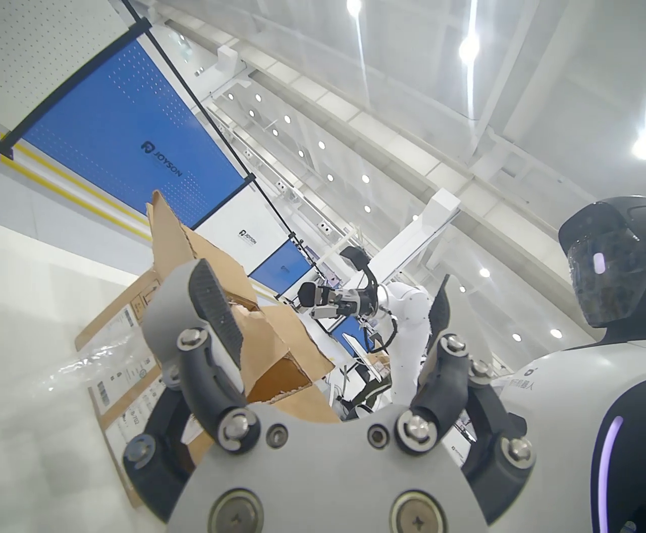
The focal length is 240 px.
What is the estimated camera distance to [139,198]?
80.65 inches

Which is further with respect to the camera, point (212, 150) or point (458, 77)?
point (458, 77)

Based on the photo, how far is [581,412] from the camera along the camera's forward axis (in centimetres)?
25.4

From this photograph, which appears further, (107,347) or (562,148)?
(562,148)

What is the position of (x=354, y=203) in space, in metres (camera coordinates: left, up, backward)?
(-0.846, 2.021, -7.657)

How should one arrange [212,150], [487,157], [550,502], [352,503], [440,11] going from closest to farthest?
[352,503] → [550,502] → [212,150] → [440,11] → [487,157]

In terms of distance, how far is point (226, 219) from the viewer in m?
2.744

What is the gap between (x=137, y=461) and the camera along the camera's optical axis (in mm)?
63

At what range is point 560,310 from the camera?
4.778 meters

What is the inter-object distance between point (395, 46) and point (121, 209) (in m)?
5.219

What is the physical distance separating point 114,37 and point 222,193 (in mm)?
1400

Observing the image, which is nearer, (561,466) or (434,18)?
(561,466)

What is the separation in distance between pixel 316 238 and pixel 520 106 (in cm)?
553.6

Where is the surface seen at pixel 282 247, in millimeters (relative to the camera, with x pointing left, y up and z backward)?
(705, 321, -3803)

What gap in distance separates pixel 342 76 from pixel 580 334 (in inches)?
300.91

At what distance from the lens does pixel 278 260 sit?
157.69 inches

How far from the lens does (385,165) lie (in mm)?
5973

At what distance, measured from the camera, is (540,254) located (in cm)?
419.7

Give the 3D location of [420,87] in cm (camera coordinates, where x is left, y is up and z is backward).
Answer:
(-176.2, 344.1, -446.4)

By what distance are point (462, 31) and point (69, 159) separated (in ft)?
16.872

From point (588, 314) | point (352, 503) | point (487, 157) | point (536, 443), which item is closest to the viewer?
point (352, 503)

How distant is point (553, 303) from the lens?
484.3 cm

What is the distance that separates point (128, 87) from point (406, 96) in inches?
194.80
